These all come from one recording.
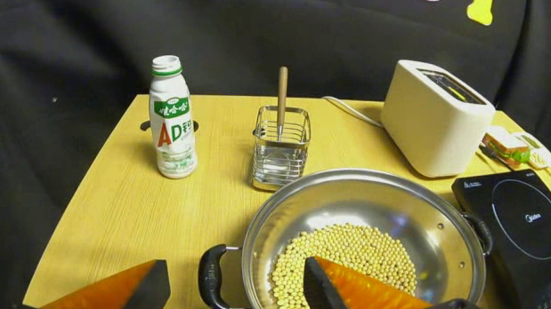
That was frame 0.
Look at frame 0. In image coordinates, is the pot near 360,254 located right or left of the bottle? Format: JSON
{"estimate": "right"}

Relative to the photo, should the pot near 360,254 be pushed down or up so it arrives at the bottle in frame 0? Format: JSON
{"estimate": "up"}

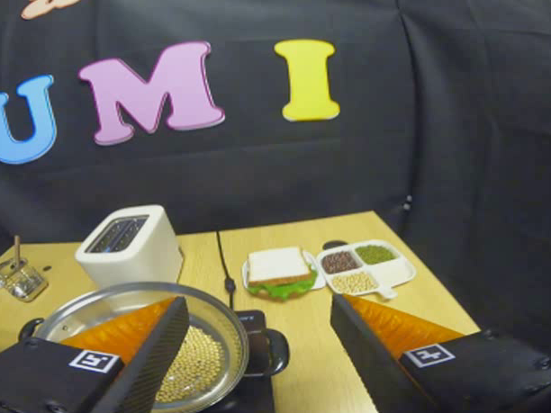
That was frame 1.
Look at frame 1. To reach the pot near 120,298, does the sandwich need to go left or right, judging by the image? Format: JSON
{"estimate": "left"}

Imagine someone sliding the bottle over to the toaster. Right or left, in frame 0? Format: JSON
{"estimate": "right"}

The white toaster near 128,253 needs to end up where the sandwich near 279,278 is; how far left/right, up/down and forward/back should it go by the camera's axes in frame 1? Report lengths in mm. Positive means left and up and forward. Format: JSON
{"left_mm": -218, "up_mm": -43, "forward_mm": 30}

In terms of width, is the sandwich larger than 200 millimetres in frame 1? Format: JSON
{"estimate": false}

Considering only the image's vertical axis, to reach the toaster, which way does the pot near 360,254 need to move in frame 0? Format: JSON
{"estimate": "up"}

